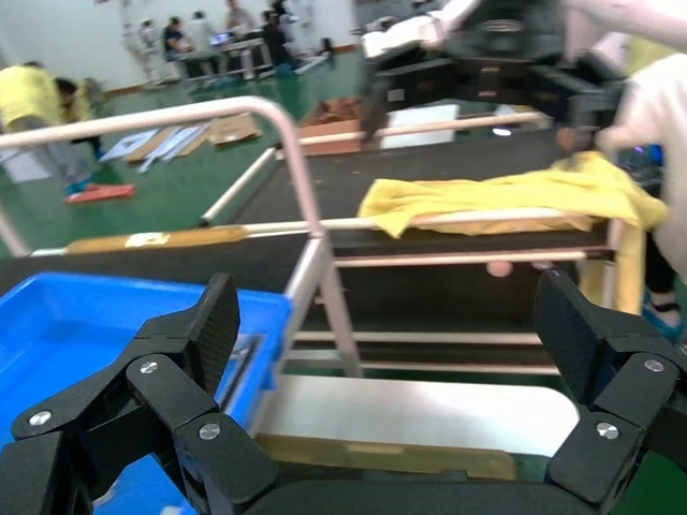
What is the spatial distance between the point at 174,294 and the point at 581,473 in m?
0.57

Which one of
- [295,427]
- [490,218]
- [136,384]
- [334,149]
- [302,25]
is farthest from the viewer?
[302,25]

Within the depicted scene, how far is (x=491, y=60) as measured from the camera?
291 millimetres

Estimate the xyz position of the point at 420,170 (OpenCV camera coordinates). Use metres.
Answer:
(0.248, -0.281, 1.498)

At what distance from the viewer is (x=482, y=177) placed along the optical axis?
1396mm

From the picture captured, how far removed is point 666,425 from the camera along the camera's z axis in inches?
3.83

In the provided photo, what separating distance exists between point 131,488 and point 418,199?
934 millimetres

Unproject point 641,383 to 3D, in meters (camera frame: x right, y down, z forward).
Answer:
(0.063, 0.027, 0.095)

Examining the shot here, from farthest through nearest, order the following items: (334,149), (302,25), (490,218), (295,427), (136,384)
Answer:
(302,25) > (334,149) > (490,218) > (295,427) > (136,384)

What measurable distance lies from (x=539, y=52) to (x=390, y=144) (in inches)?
60.13

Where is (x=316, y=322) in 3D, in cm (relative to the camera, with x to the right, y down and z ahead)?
(-7.8, 18.9, 136.0)

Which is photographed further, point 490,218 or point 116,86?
point 116,86

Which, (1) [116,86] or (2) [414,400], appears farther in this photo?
(1) [116,86]

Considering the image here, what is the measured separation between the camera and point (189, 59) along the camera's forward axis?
6233 mm

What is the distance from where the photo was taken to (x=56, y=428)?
9.1cm

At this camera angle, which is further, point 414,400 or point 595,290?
point 595,290

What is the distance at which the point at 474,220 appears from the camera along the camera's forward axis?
109.7 cm

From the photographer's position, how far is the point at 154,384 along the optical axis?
101 millimetres

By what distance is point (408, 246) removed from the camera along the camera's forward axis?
1.13 m

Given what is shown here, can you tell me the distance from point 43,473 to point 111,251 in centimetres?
86.7

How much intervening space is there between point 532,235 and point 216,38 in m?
6.12

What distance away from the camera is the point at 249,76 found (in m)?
6.27

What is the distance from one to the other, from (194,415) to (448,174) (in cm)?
142.4
